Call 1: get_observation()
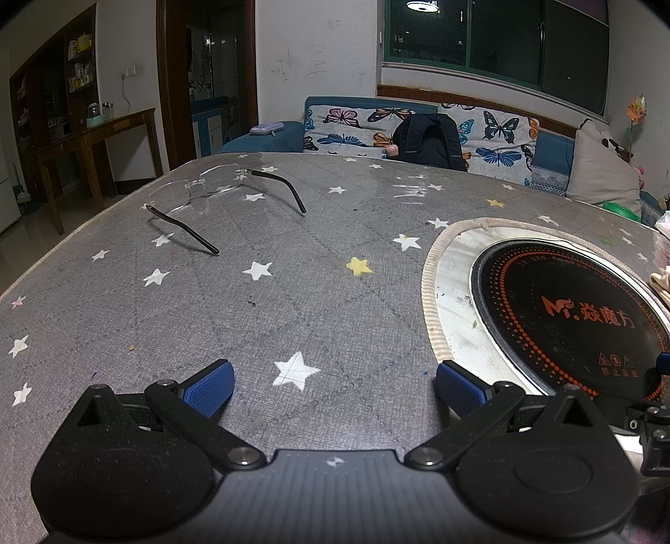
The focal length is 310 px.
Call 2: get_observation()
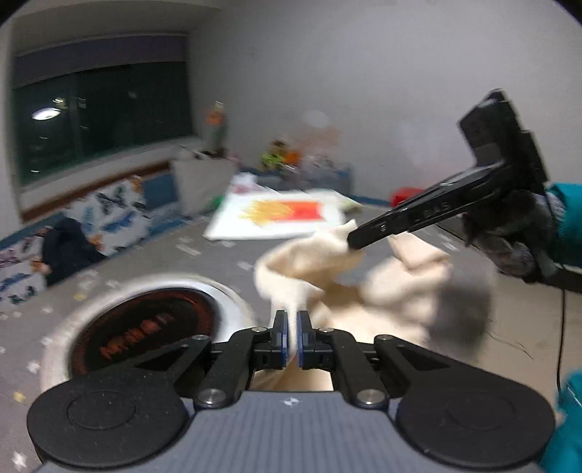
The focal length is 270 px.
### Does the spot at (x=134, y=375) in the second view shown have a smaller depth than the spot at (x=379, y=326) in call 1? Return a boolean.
True

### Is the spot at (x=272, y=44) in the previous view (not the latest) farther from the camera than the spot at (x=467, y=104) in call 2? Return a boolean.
True

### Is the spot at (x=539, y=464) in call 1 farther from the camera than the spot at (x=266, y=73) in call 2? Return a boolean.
False

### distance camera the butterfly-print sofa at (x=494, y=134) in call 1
1353 mm

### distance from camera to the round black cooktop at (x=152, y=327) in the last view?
306 mm

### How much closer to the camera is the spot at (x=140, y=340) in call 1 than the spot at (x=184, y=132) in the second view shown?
2490 mm

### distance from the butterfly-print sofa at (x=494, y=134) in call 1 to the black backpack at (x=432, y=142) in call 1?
482 mm

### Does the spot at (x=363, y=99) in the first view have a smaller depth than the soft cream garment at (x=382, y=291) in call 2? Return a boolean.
False

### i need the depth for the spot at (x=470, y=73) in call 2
1009 mm

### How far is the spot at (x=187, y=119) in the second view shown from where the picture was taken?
2638 mm

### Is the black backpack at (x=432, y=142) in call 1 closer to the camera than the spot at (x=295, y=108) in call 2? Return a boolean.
True

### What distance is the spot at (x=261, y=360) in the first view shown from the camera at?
160 mm

